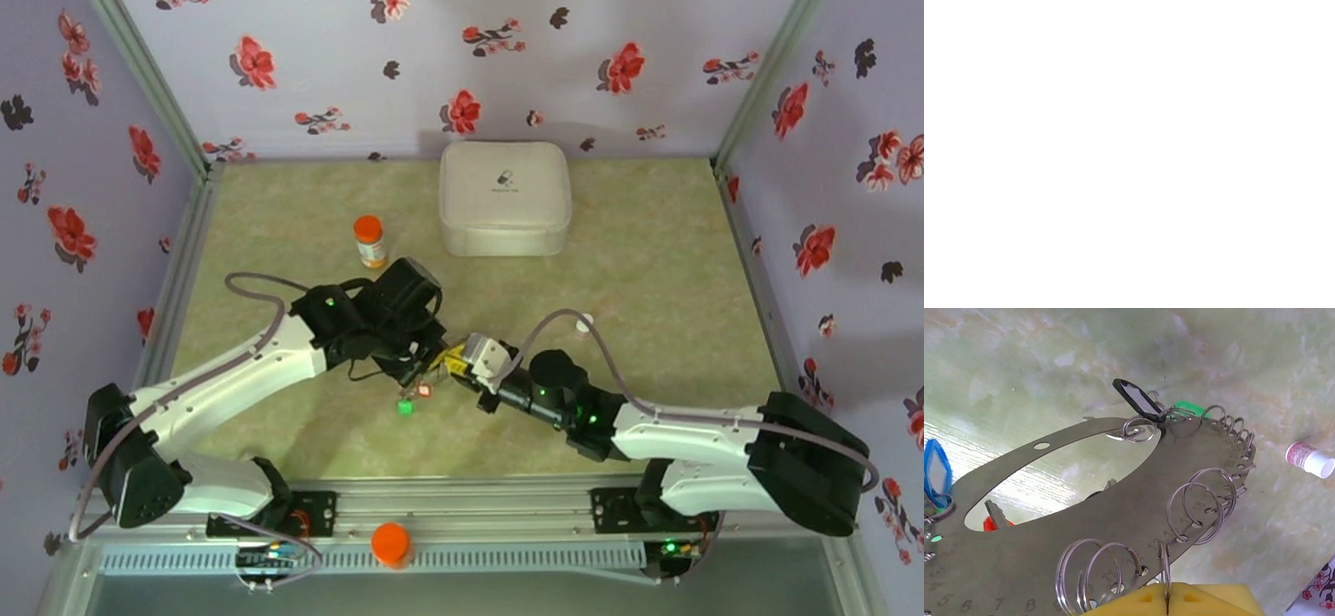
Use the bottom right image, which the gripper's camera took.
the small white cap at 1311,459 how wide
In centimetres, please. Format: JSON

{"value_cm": 3.3}

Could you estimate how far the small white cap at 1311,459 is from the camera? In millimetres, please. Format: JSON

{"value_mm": 338}

